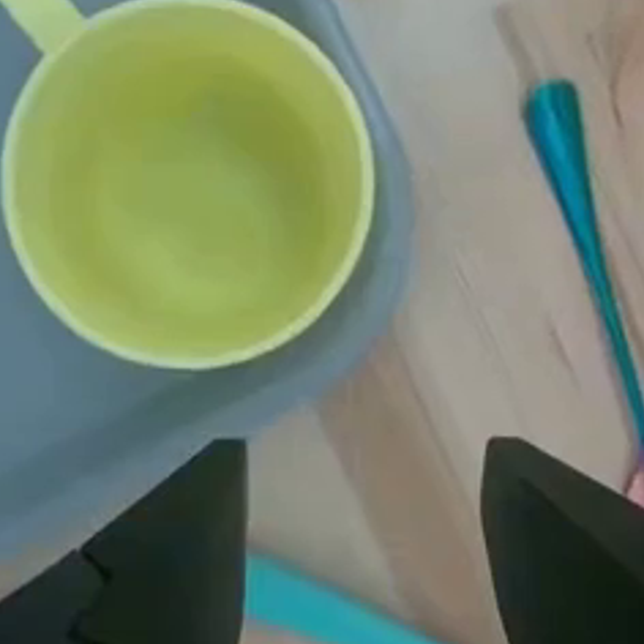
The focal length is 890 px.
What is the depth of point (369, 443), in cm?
31.0
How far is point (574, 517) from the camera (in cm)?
8.2
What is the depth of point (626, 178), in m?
0.31
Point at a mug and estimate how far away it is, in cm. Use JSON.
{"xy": [189, 178], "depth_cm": 28.6}
